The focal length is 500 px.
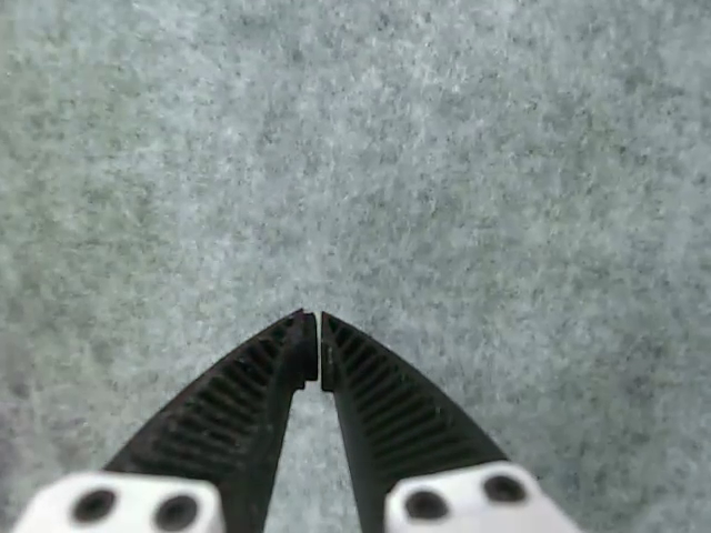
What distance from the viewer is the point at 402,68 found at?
0.439 ft

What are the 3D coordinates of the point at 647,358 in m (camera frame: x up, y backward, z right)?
(-0.029, -0.152, 0.089)

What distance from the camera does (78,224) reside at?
140 mm

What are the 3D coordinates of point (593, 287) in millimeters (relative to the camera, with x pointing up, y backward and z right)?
(-8, -147, 71)

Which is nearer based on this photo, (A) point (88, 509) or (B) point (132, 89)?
(A) point (88, 509)

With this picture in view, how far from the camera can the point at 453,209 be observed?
5.56 inches

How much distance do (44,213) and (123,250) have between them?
23 mm

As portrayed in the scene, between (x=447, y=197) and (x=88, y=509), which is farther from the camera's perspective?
(x=447, y=197)

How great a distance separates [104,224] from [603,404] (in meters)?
0.154

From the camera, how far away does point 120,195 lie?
5.45 inches

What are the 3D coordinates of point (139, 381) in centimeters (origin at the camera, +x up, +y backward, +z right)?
(-3.6, -14.8, -6.1)

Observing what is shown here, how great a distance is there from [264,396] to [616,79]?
0.405 ft

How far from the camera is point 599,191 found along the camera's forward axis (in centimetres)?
14.3

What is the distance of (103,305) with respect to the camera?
0.472ft

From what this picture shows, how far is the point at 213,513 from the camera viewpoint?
73 millimetres

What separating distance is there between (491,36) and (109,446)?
0.524ft

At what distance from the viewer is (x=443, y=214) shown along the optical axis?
14.1 centimetres

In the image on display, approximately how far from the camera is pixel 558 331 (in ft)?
0.487

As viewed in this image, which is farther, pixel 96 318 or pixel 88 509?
pixel 96 318

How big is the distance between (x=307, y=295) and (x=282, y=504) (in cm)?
6.6

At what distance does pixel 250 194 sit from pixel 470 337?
0.075 metres
